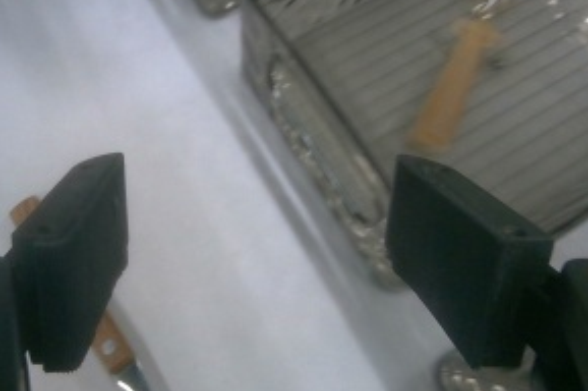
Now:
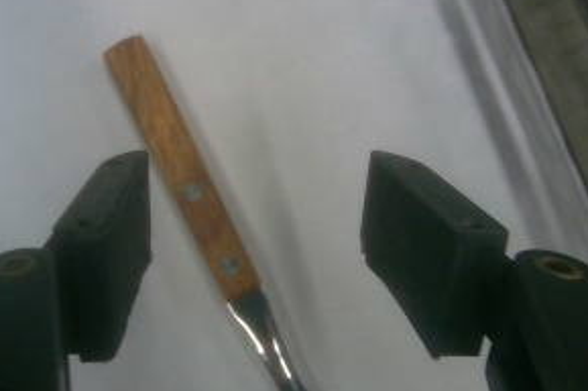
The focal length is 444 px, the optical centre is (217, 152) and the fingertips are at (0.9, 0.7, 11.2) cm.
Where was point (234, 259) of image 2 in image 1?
[112, 342]
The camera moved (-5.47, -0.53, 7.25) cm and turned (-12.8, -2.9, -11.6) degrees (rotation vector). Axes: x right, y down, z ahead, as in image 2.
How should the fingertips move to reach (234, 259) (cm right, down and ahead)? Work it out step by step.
Same point in image 1: (112, 342)
Lens distortion: small
Without the rotation = (112, 342) rotated by (12.8, 2.9, 11.6) degrees = (117, 212)
Parallax in x = 117 − 234 = -117 px
Pixels from centre = 117 − 217 = -100 px
Depth = (focal length × move right − pixels from centre × move ahead) ÷ parallax = (444 × (-5.47) − (-100) × 7.25) ÷ (-117) = (-2428.68 − (-725)) ÷ (-117) = -1703.68 ÷ (-117) = 14.6 cm
Right of the camera = (x − centre x) × depth ÷ focal length = (234 − 217) × 14.6 ÷ 444 = 0.6 cm
Down from the camera = (y − centre y) × depth ÷ focal length = (259 − 152) × 14.6 ÷ 444 = 3.5 cm
Offset = (right, down, depth) − fingertips = (0.6, 3.5, 14.6) − (0.9, 0.7, 11.2) = (-0.3, 2.8, 3.4) cm
Would the fingertips close on that exact spot? no
